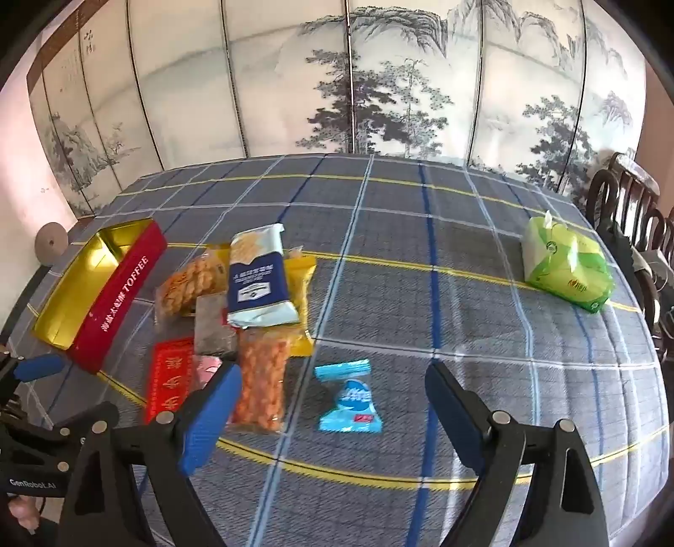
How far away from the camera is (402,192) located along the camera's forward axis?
0.390 m

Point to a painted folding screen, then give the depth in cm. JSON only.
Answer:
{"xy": [337, 84], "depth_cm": 71.3}

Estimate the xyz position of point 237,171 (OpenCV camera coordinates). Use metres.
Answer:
(-0.212, -0.268, 0.507)

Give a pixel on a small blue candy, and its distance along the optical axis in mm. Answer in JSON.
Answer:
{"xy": [349, 398], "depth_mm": 162}

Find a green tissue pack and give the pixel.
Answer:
(567,267)

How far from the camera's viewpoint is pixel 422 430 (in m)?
0.163

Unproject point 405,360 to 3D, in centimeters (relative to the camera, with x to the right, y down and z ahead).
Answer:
(6.1, 5.8, 20.4)

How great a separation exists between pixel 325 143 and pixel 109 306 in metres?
0.949

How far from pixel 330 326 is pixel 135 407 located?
21.0 centimetres

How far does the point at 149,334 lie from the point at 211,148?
3.615 feet

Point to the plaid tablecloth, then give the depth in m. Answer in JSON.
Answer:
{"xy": [421, 253], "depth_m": 0.291}

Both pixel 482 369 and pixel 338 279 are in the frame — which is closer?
pixel 482 369

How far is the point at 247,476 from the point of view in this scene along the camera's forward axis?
0.477 ft

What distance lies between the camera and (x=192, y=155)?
1.001 meters

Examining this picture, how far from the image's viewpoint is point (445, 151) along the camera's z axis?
34.31 inches

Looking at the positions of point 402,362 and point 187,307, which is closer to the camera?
point 402,362

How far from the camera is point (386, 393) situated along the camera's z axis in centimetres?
18.7

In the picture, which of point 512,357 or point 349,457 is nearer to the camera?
point 349,457

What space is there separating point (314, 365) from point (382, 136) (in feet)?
3.095

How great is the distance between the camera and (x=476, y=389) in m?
0.178

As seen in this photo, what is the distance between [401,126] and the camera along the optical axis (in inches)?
32.05
